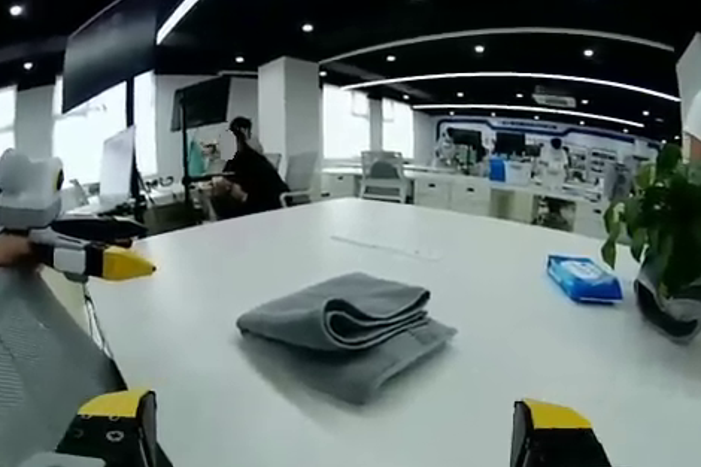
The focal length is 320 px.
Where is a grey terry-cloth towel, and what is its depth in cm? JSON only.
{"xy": [354, 311], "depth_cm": 29.8}
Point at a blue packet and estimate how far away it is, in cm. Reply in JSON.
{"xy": [582, 279], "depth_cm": 40.3}
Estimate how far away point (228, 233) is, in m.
0.871
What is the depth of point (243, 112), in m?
4.443
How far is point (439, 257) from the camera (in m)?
0.644
